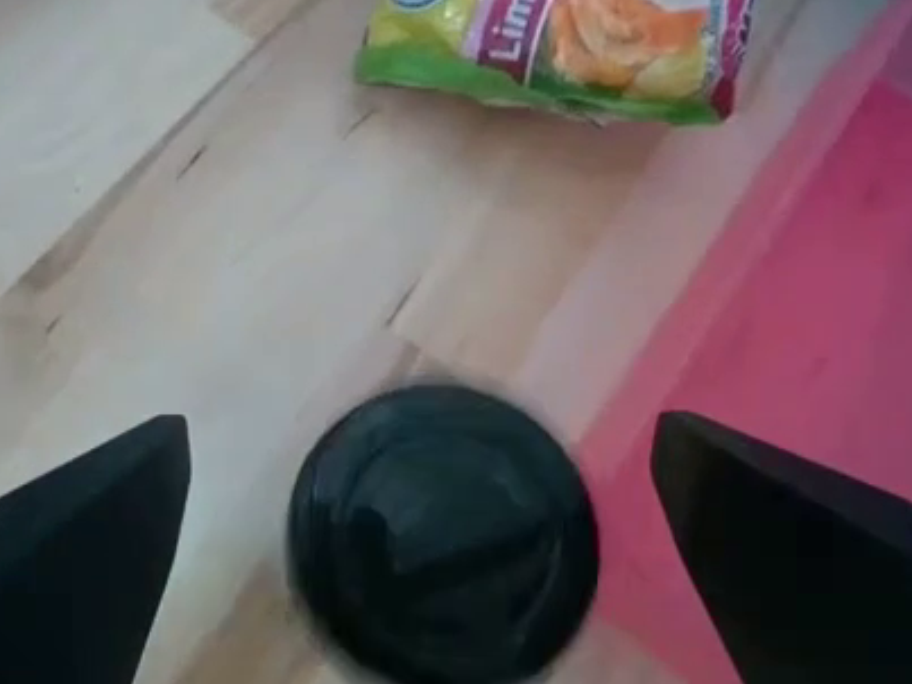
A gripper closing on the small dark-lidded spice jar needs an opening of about 1.7 inches.
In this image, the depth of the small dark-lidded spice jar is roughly 3.8 inches.
